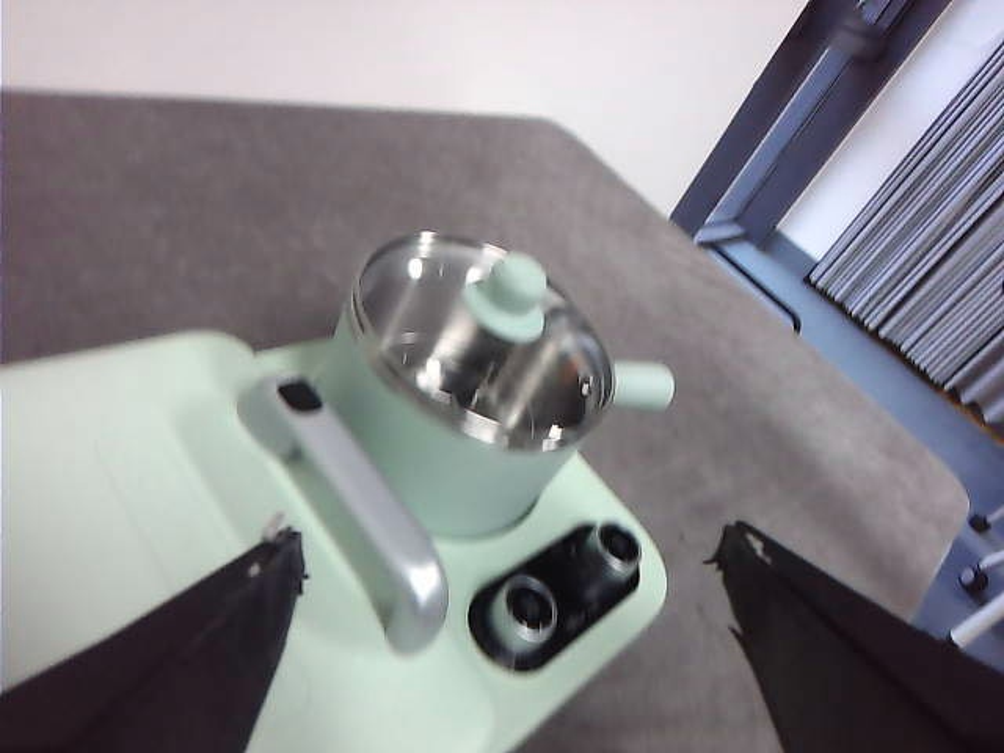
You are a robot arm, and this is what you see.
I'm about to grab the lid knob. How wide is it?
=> 4.2 centimetres
